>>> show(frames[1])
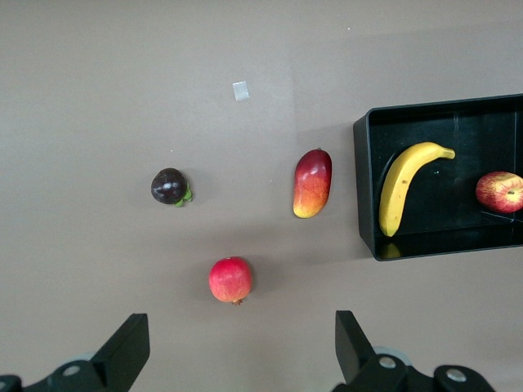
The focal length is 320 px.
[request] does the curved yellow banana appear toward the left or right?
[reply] right
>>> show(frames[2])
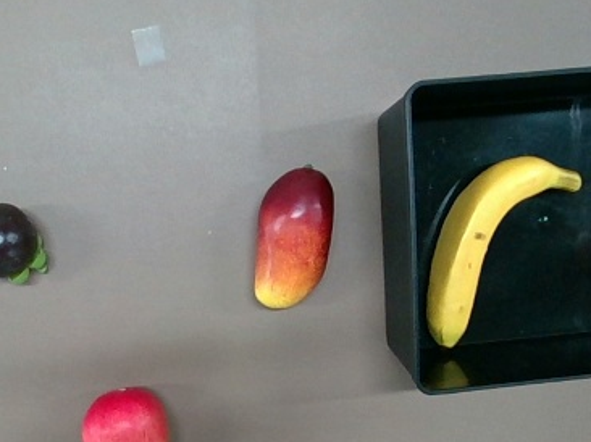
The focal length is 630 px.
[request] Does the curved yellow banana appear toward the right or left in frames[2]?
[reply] right
